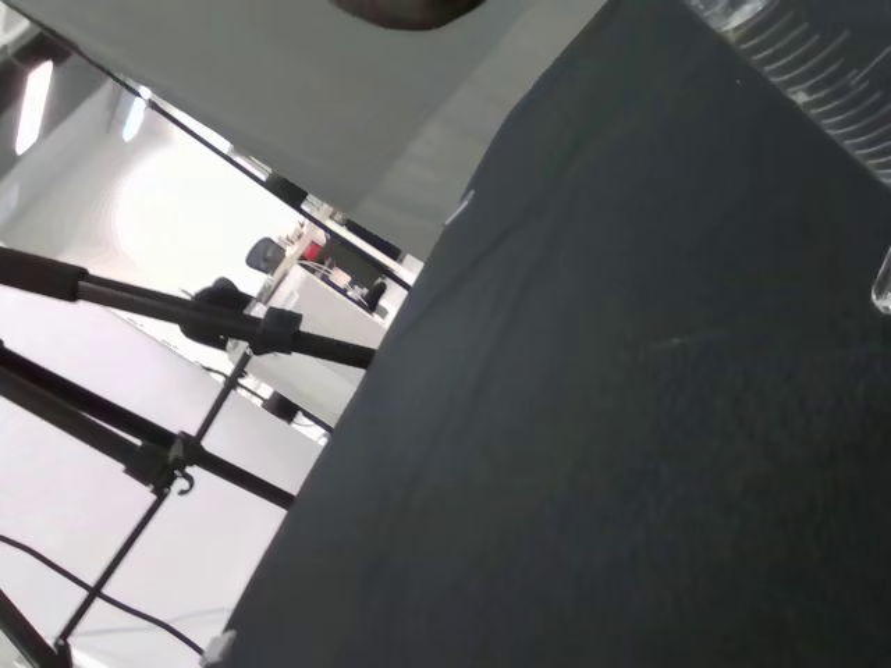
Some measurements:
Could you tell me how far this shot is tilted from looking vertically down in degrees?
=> 78
